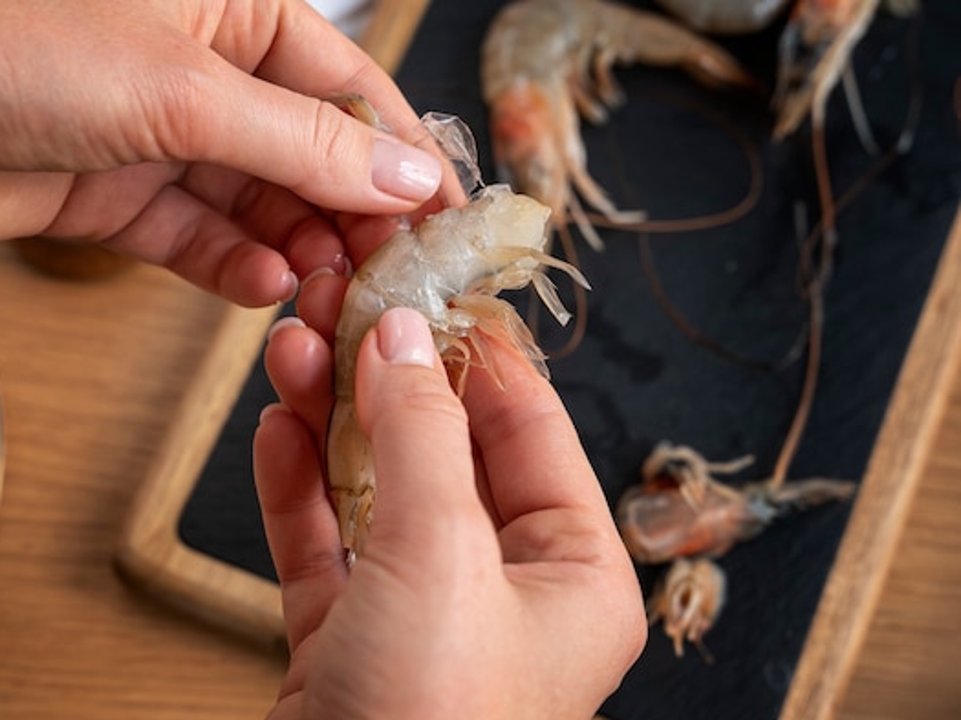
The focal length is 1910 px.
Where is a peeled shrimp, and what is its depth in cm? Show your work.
Pixel: (449, 306)
Opposite edges: (332, 497), (518, 196)
Size in pixels = √((518 − 332)² + (497 − 196)²) = 354 px
True size ≈ 8.0 cm
Distance = focal length × true size / size in pixels = 1910 × 8.0 / 354 = 43.2 cm
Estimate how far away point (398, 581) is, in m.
0.342
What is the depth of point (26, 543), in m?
0.512
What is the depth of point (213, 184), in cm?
47.4
